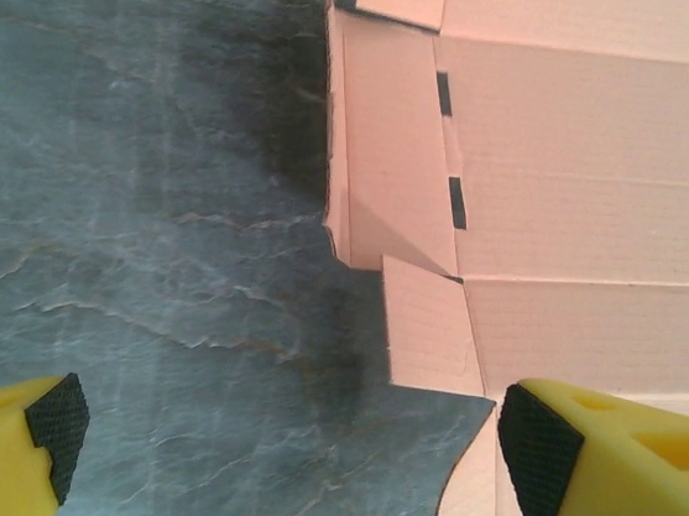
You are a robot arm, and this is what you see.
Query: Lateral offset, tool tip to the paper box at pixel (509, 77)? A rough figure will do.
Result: Estimate: 9 cm right.
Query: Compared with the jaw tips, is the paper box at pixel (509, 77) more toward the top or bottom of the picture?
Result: The paper box at pixel (509, 77) is closer to the top edge than the jaw tips.
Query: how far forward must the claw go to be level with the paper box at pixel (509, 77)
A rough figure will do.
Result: 13 cm from the fingertips.
